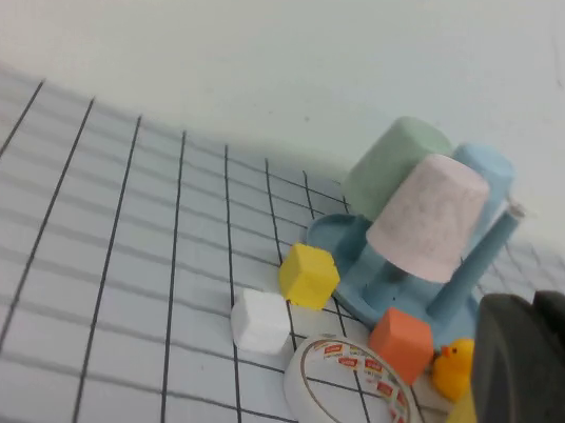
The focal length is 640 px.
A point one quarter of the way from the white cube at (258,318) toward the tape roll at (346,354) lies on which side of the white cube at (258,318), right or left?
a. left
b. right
b
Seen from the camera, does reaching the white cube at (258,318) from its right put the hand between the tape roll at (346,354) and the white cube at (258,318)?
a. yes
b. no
a
